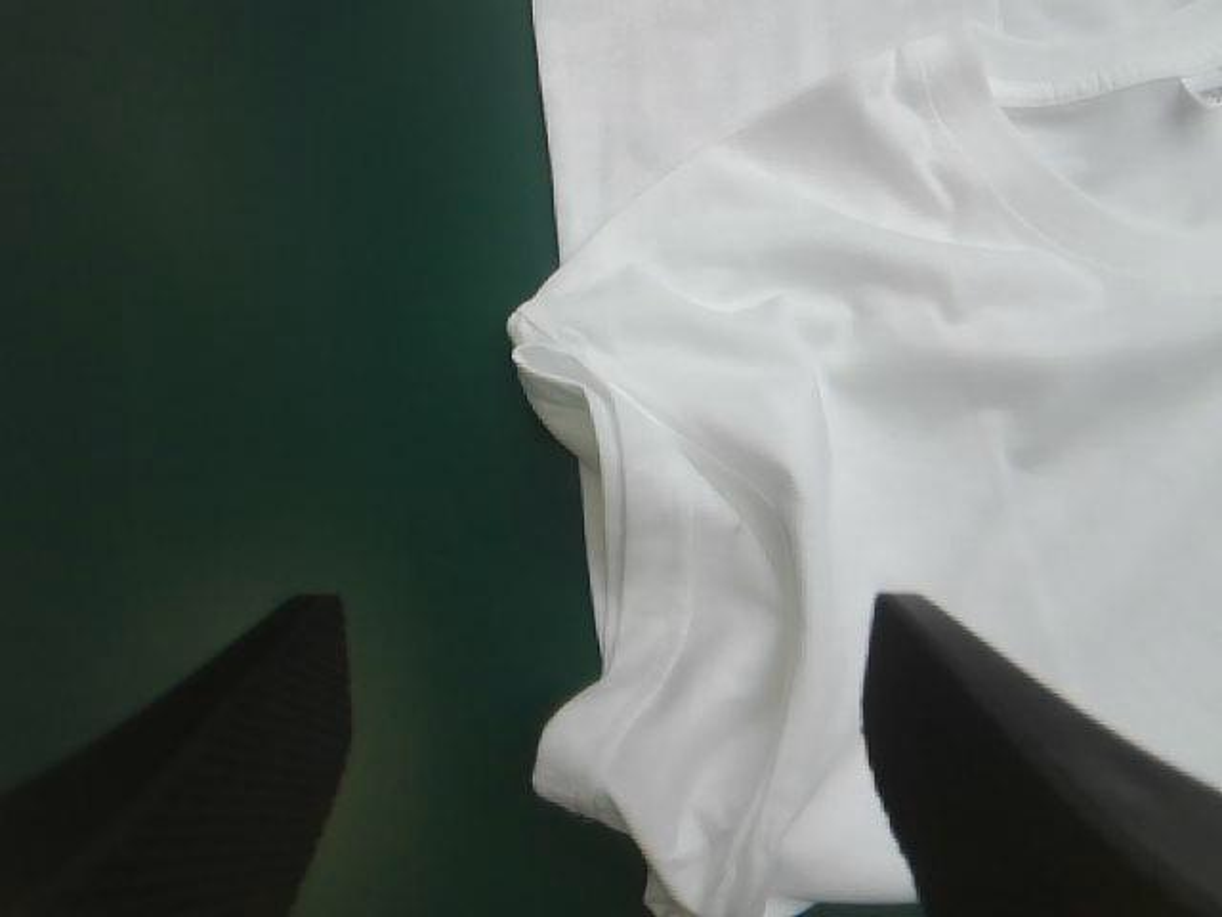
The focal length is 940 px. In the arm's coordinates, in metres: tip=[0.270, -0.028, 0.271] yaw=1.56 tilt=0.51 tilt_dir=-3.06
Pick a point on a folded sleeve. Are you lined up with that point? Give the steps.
Folded sleeve: at (667, 574)
Going straight down, the gripper lands at: (641, 594)
Error right in the image ≈ 0.008 m
Error up in the image ≈ 0.006 m
Image right, in the arm's axes = (cos(yaw), sin(yaw)) = (cos(1.56), sin(1.56)) = (0.011, 1.000)
Image up, in the arm's axes = (-sin(yaw), cos(yaw)) = (-1.000, 0.011)
Move = error right × image right + error up × image up = 0.008 × (0.011, 1.000) + 0.006 × (-1.000, 0.011) = (-0.006, 0.008) m
Target = tip + move = (0.270, -0.028) + (-0.006, 0.008) = (0.264, -0.020) m
Length of the move = √((-0.006)² + 0.008²) = 0.010 m
Lined up (within 0.02 m)? 0.010 < 0.02, so yes
